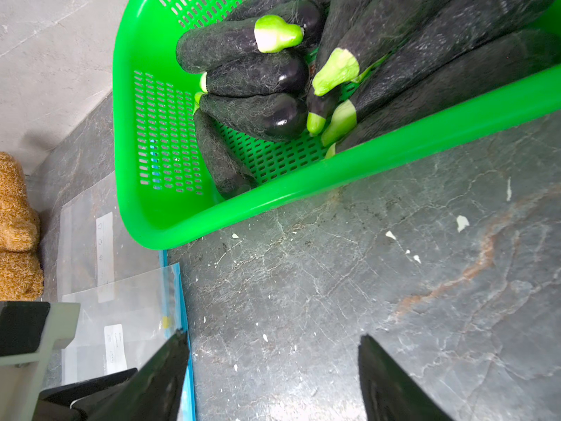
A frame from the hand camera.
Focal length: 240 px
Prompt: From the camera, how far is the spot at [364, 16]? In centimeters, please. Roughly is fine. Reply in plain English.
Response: Around 16 cm.

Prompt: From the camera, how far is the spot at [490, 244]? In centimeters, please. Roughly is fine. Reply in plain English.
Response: Around 17 cm.

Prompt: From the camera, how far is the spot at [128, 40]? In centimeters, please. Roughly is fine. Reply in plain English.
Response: Around 25 cm.

